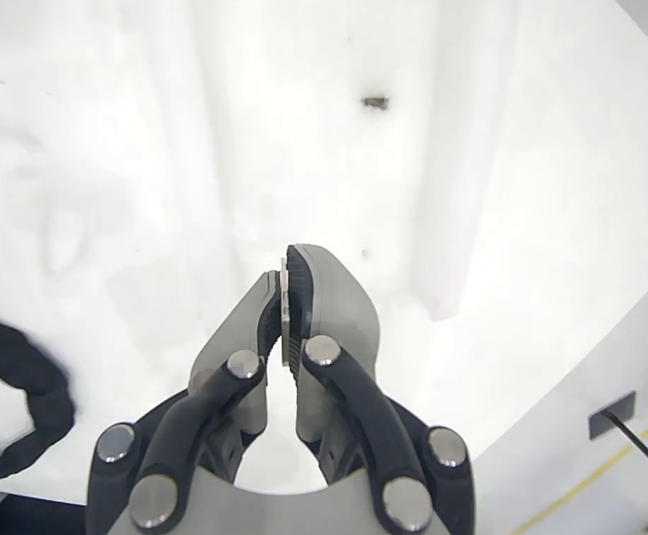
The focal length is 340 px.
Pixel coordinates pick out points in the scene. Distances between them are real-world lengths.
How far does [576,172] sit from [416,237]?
13.3 centimetres

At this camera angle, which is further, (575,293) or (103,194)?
(575,293)

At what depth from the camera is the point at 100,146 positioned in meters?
0.18

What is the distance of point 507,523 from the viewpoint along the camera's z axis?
235.3 cm

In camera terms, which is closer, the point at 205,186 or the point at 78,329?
the point at 205,186

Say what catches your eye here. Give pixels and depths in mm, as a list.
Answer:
- thin metal key (283, 307): 108 mm

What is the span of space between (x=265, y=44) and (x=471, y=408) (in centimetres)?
39.5

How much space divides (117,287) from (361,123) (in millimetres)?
196

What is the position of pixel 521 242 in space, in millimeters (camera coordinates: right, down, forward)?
(154, -19, 280)

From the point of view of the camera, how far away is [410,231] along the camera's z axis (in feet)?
0.79

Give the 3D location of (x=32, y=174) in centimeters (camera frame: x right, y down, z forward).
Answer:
(-17.2, -5.5, 17.8)

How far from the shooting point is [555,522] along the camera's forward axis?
8.445 feet

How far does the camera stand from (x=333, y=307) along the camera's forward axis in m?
0.09

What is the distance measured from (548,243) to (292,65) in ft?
0.80

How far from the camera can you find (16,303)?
211 millimetres

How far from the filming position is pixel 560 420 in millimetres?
1770

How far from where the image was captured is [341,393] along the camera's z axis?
7.7 centimetres

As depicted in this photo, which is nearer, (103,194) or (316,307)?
(316,307)
